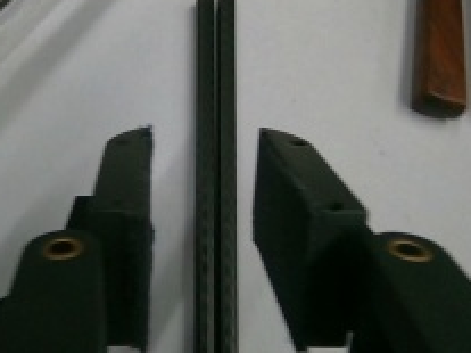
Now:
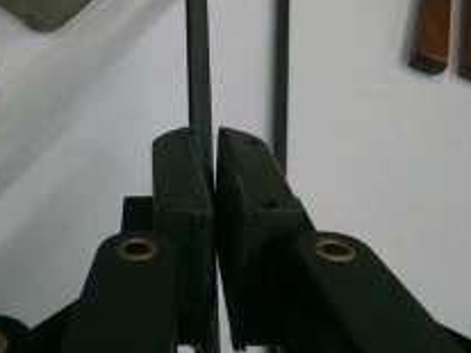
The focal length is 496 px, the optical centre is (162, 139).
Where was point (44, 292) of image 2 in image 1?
out of view
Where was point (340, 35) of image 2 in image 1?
[313, 72]
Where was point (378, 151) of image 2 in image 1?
hidden
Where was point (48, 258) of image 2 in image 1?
out of view
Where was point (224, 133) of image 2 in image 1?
on the gripper
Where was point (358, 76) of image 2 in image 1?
[342, 133]
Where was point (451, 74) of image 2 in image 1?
out of view
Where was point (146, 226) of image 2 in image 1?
on the gripper
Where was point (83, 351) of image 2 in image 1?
on the gripper
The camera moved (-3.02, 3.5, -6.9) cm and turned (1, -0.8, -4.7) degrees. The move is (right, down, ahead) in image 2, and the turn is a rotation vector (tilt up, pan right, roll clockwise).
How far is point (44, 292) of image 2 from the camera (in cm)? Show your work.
Same point in image 1: out of view, so can't triangulate
Depth by eye ~ 16.5 cm
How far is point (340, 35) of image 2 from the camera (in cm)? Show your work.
Same point in image 1: (313, 72)
Lens distortion: small
Without the rotation = (313, 72) rotated by (-1, 0.8, 4.7) degrees = (325, 93)
Shift in y = 93 - 35 = 58 px
Pixels from centre = 93 - 139 = -46 px
Depth = (focal length * move down - pixels from centre * move ahead) / shift = (496 * 3.5 - (-46) * (-6.9)) / 58 = (1736 - 317.4) / 58 = 1418.6 / 58 = 24.5 cm
